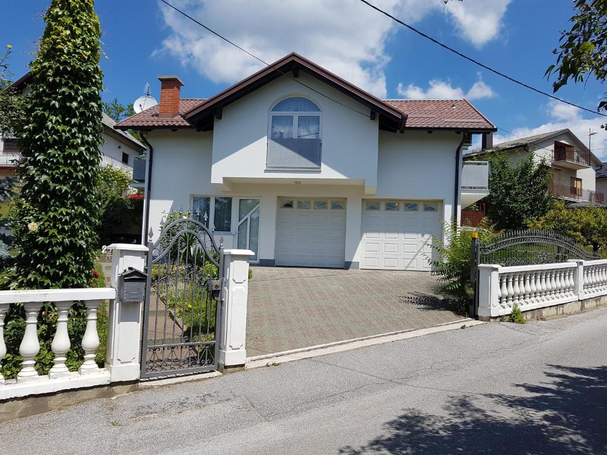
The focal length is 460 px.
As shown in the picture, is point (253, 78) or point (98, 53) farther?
point (253, 78)

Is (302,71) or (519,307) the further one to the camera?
(302,71)

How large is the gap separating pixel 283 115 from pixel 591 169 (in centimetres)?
3421

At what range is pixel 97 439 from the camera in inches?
150

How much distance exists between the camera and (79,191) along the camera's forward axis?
562 centimetres

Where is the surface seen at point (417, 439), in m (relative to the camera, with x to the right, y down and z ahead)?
(0.95, 1.78, 3.83)

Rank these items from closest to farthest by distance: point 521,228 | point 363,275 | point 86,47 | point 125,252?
point 125,252 < point 86,47 < point 363,275 < point 521,228

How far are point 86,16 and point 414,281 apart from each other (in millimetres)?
10184

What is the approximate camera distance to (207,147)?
16.0 m

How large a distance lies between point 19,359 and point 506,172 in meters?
24.7

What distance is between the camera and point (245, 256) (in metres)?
5.57

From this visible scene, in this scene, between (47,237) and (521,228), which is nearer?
(47,237)

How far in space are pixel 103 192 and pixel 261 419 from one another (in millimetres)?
16776

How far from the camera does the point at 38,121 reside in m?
5.54

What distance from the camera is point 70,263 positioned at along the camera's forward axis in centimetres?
562

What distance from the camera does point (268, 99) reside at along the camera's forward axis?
1489 centimetres

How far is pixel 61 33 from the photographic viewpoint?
562cm

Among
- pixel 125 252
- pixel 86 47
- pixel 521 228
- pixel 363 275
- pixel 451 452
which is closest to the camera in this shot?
pixel 451 452

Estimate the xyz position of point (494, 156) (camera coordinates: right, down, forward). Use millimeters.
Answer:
(10959, -4061, 26125)

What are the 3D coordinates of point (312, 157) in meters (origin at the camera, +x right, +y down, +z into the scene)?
(0.28, -2.25, 14.59)

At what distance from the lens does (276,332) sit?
24.1ft

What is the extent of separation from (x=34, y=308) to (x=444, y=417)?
4.02m

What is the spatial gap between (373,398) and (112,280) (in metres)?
3.07
